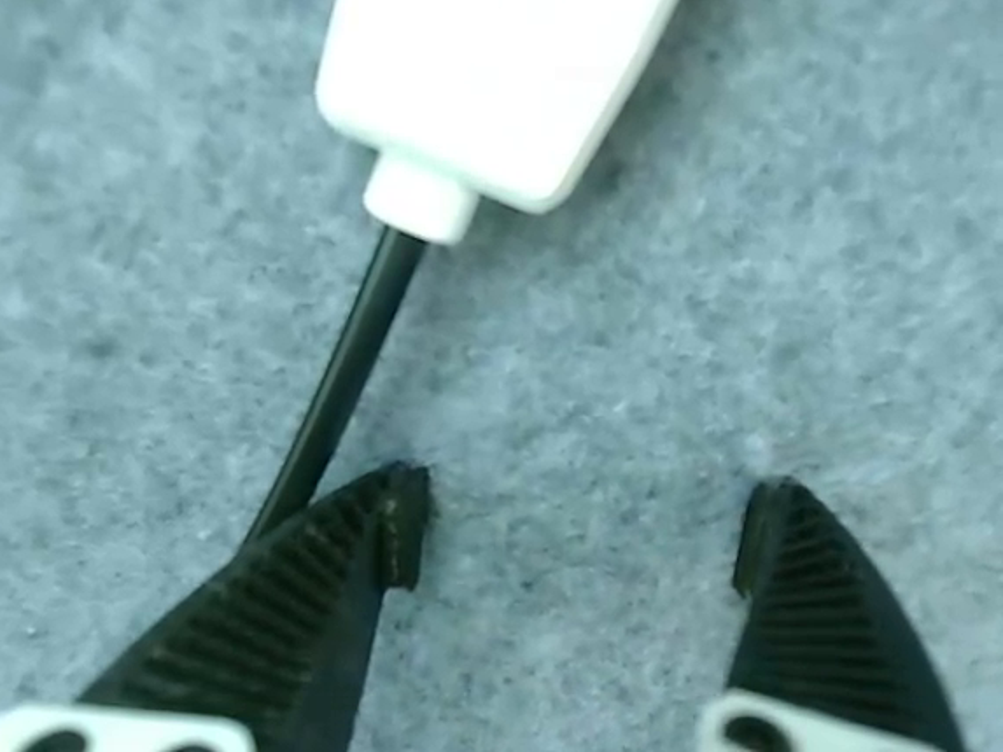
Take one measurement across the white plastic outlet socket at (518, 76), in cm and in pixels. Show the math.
Real span ≈ 4.1 cm
Endpoints: (319, 76), (638, 76)
Apparent span = 638 − 319 = 319 px
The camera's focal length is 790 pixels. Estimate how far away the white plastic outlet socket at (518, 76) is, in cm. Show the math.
Distance from the camera = focal length × real span ÷ apparent span = 790 × 4.1 ÷ 319 = 10.2 cm
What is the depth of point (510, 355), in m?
0.141
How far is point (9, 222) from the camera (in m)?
0.139
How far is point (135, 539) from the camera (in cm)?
15.9
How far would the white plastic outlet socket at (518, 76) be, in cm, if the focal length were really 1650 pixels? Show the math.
Distance from the camera = focal length × real span ÷ apparent span = 1650 × 4.1 ÷ 319 = 21.2 cm
